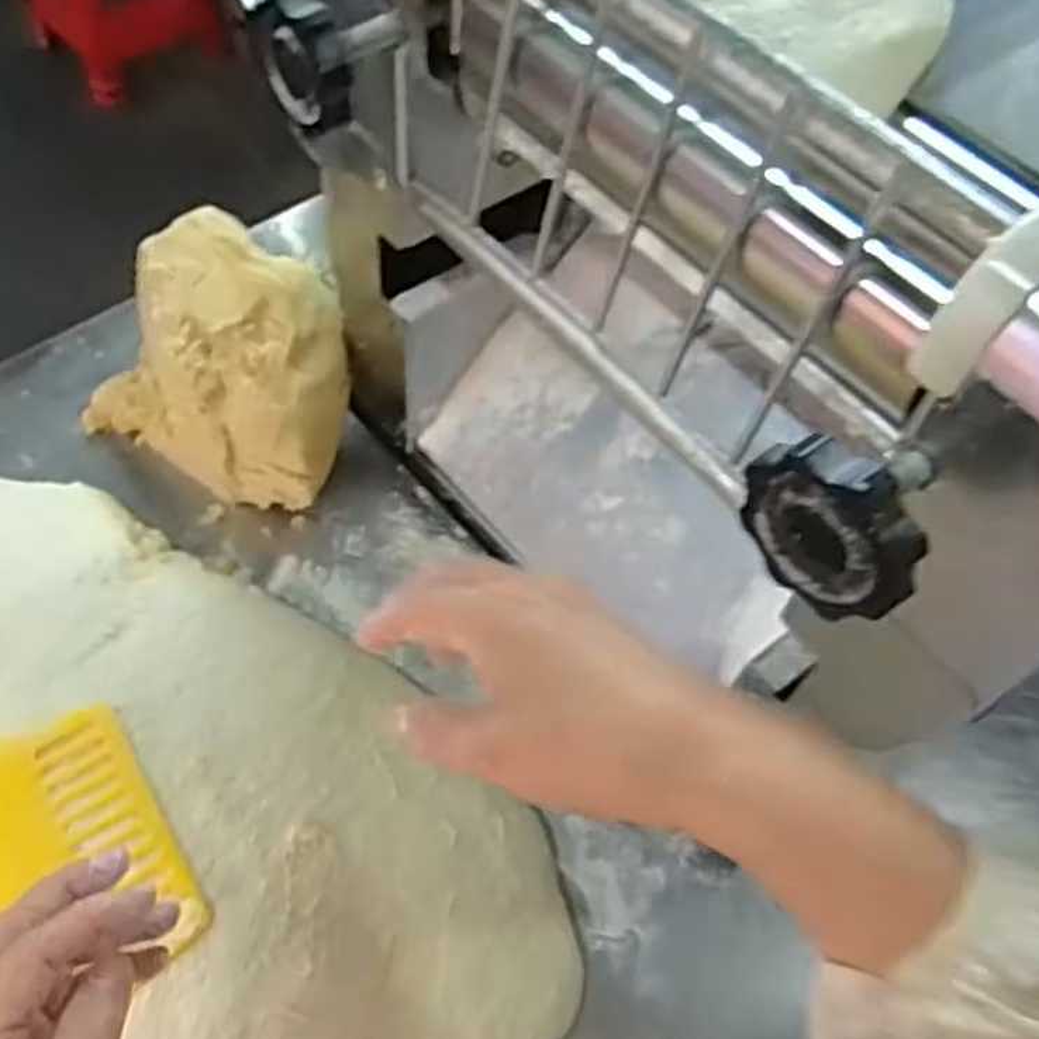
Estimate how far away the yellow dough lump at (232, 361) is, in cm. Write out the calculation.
Endpoints: (293, 256), (214, 498)
Physical size ≈ 18.1 cm
Size in pixels = √((293 - 214)² + (498 - 256)²) = 255 px
Focal length ≈ 970 px
Distance = focal length · physical size / size in pixels = 970 · 18.1 / 255 = 68.9 cm
